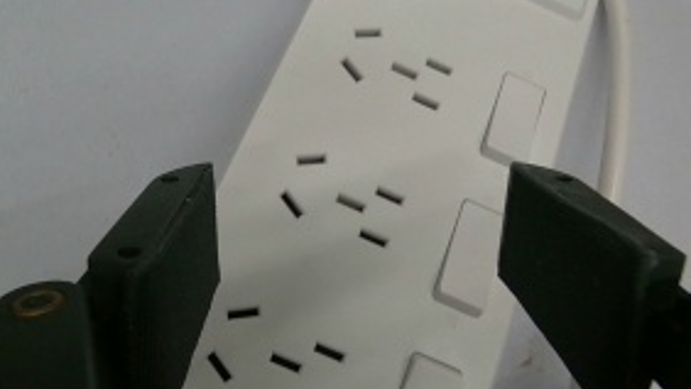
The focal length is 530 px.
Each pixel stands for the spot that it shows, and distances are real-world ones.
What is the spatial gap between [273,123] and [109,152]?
2.16 inches

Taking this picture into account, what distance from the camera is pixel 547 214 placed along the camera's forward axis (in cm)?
9.2

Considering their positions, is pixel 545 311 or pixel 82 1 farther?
pixel 82 1

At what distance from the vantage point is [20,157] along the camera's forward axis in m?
0.155

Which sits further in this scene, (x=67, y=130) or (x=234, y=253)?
(x=67, y=130)

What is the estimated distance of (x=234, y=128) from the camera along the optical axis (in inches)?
6.72

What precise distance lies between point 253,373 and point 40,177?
0.088 m

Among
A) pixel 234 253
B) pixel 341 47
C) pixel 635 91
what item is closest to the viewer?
pixel 234 253

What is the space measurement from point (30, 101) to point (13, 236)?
4.3 centimetres

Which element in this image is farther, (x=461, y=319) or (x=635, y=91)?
(x=635, y=91)

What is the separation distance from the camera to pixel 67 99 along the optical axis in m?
0.163

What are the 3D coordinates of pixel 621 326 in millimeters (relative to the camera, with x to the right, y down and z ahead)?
(39, 19, 77)

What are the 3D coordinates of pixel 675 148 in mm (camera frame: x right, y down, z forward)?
(120, -17, 198)

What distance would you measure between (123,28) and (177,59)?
21 millimetres

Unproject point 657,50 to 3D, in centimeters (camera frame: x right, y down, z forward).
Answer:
(12.0, -5.6, 20.9)

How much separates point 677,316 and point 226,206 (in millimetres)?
101

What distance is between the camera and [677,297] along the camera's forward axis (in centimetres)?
7.5

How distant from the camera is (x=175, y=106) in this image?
0.554 feet

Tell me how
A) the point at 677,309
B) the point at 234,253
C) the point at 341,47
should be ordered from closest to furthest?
the point at 677,309
the point at 234,253
the point at 341,47

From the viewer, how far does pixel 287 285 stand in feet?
0.443

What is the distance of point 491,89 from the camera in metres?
0.162

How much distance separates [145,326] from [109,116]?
0.369 feet

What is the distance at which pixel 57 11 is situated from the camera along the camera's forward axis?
0.170m
